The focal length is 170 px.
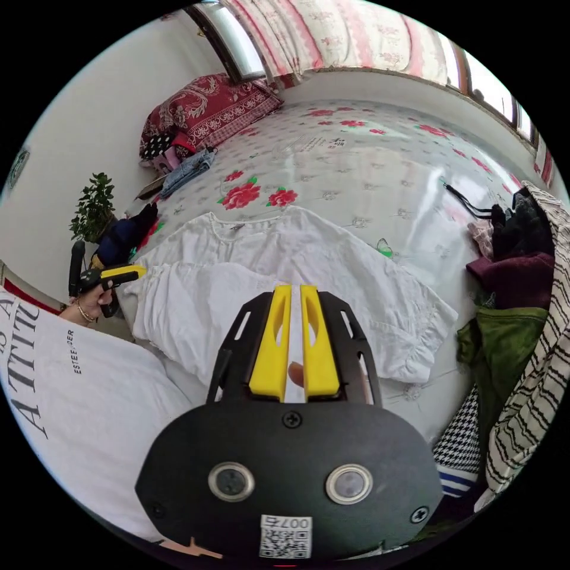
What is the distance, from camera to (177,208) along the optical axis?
0.700 meters

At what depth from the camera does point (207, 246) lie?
47.9 centimetres

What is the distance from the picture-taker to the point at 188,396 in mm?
320

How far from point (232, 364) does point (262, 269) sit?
0.326m

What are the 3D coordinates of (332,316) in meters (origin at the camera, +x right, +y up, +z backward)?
(0.026, -0.013, -0.089)

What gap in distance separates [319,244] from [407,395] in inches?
14.30

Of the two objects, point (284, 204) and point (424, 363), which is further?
point (284, 204)

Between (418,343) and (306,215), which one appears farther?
(306,215)

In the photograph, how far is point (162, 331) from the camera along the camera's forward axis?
12.64 inches

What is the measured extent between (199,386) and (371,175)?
2.620 ft

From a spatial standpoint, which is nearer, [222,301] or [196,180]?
[222,301]

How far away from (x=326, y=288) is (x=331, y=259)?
0.071m

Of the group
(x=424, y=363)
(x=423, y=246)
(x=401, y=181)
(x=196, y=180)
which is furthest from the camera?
(x=196, y=180)

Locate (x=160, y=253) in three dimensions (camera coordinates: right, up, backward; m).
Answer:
(-0.526, 0.162, -0.570)

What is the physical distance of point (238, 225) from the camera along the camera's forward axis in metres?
0.481

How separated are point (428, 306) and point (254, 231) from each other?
470 mm

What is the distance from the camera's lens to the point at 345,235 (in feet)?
1.188

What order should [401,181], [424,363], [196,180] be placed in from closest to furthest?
[424,363] → [401,181] → [196,180]

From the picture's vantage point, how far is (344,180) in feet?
1.514

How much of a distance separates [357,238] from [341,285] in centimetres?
12.4

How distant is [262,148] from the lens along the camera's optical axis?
0.735 metres

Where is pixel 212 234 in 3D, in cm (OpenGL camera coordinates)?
(-24.0, 18.8, -49.5)

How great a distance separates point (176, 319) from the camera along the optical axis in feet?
1.111
